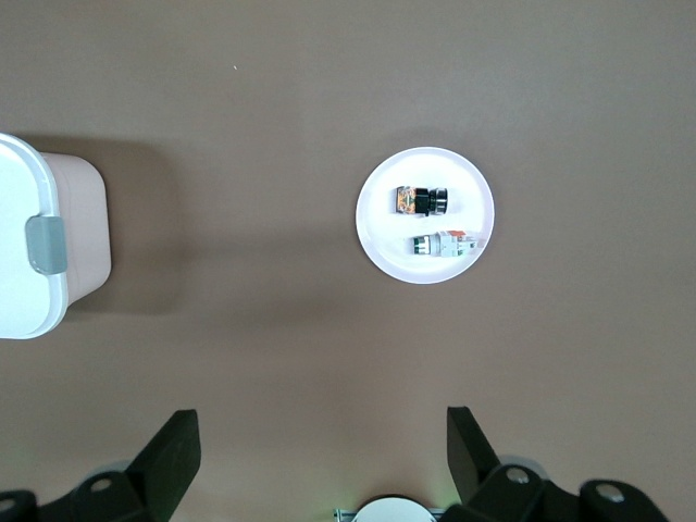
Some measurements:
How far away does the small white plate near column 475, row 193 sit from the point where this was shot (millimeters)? 564 millimeters
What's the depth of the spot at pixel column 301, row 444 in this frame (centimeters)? 67.5 centimeters
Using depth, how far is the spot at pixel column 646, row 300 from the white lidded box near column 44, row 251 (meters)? 0.769 meters
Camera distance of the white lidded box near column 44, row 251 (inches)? 18.1 inches
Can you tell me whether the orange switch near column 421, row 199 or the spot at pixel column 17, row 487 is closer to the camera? The orange switch near column 421, row 199
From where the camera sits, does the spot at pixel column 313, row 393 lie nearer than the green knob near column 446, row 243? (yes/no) No
